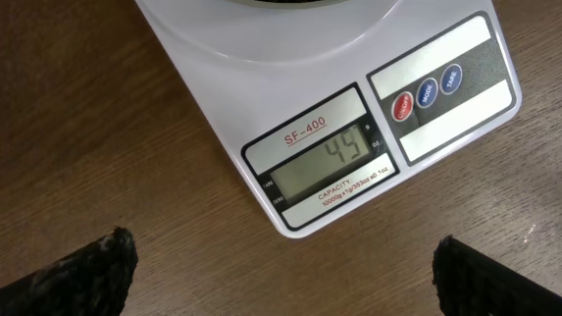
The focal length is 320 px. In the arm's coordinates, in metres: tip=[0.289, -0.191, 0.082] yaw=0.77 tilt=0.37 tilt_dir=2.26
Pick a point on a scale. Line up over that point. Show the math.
Scale: pixel (330, 163)
Going straight down, the gripper lands at: (284, 192)
Gap right in the picture ≈ 0.024 m
Gap up in the picture ≈ 0.016 m
Picture right, in the arm's axes = (cos(yaw), sin(yaw)) = (cos(0.77), sin(0.77)) = (0.718, 0.696)
Picture up, in the arm's axes = (-sin(yaw), cos(yaw)) = (-0.696, 0.718)
Move = gap right * picture right + gap up * picture up = 0.024 * (0.718, 0.696) + 0.016 * (-0.696, 0.718) = (0.006, 0.028) m
New position = tip + move = (0.289, -0.191) + (0.006, 0.028) = (0.295, -0.163) m
Length of the move = sqrt(0.006^2 + 0.028^2) = 0.029 m
Lined up before moving (within 0.02 m)? 0.029 >= 0.02, so no
